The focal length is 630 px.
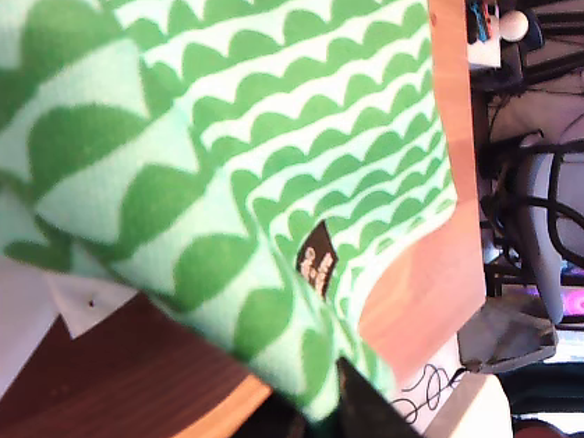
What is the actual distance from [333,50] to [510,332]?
307.2cm

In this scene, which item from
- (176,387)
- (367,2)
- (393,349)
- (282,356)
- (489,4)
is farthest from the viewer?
(489,4)

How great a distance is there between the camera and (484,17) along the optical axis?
178.0cm

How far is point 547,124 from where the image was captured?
3.213 meters

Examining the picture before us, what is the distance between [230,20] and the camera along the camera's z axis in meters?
0.206

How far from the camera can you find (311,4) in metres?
0.226

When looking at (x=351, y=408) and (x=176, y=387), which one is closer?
(x=351, y=408)

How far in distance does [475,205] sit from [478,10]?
4.698 ft

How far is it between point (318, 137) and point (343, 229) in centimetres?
3.9

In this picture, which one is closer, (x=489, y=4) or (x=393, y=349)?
(x=393, y=349)

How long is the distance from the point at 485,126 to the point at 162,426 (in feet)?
10.915

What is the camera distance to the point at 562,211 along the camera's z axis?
2.021 metres

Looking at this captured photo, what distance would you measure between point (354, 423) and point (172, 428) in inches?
4.66

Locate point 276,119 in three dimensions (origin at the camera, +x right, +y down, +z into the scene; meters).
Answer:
(-0.005, -0.034, 0.219)

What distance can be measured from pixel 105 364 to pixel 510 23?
6.445 ft

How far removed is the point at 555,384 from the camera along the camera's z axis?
8.361ft

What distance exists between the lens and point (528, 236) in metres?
2.136

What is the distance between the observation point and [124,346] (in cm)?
18.7

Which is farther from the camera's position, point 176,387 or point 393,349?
point 393,349

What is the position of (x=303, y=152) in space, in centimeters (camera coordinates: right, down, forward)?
(0.4, -2.4, 22.8)

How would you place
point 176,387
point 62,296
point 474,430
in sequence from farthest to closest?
point 474,430, point 176,387, point 62,296

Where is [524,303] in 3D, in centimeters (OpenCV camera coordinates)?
(112.7, 40.9, 303.1)

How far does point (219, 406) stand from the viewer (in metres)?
0.222
